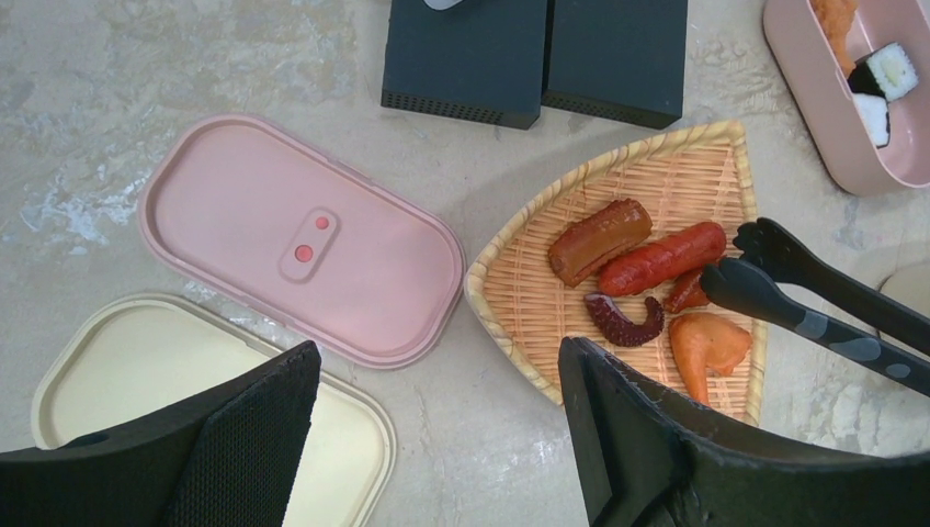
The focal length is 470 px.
gap fingertips the red sausage near (692,247): 9 in
required lateral move for the wicker tray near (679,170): Right
forward distance from the gripper tips along the gripper's pointing direction to the wicker tray: 7 in
